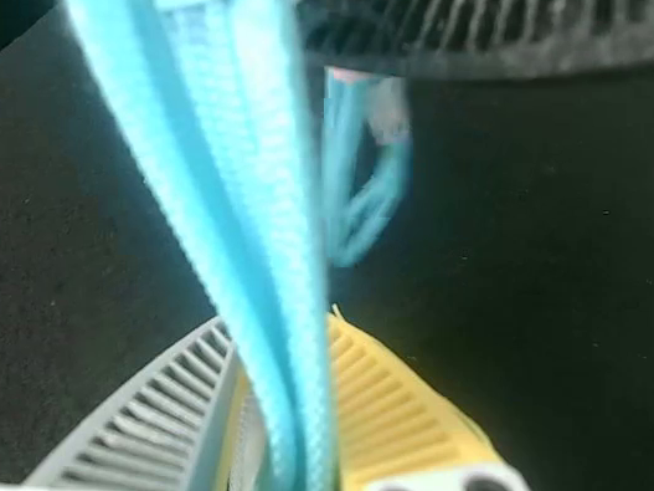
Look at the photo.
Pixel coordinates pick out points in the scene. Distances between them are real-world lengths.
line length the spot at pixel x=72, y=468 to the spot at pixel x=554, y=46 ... 9.4cm.
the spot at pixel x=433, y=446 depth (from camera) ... 9.7cm.
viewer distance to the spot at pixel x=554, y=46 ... 8.2cm.
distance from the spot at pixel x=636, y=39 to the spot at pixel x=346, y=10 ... 6.1cm.
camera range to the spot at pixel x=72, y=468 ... 8.4cm.
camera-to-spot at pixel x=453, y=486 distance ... 8.5cm.
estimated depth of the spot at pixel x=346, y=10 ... 11.7cm.
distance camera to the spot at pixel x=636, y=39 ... 7.2cm.
